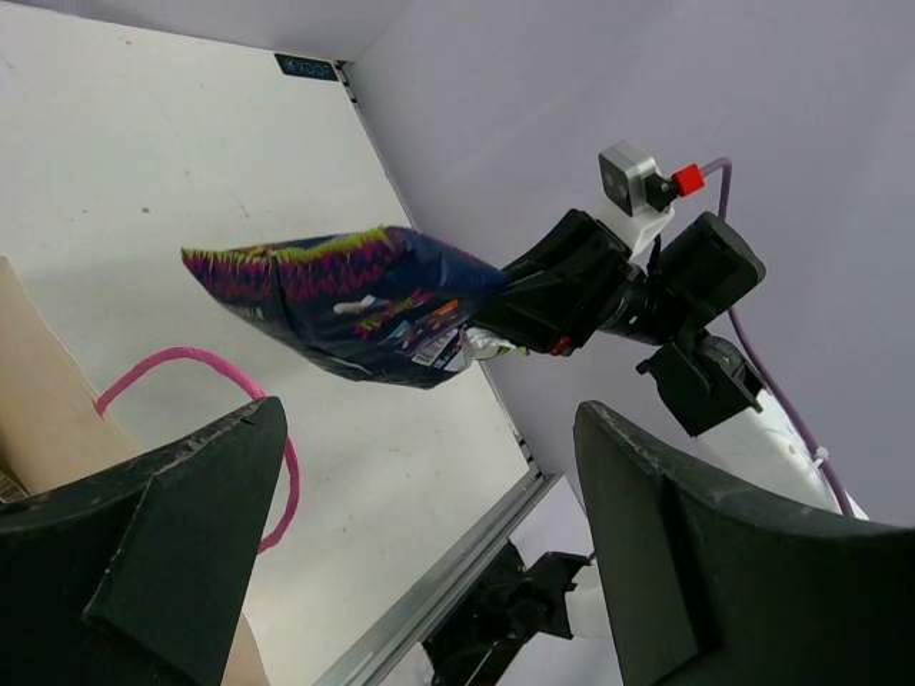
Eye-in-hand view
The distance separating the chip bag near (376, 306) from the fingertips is 20.1 centimeters.
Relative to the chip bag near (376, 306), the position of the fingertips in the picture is lower.
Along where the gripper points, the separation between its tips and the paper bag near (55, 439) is 5.3 centimeters.
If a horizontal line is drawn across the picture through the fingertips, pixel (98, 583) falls below it.
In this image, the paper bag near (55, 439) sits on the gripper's left.
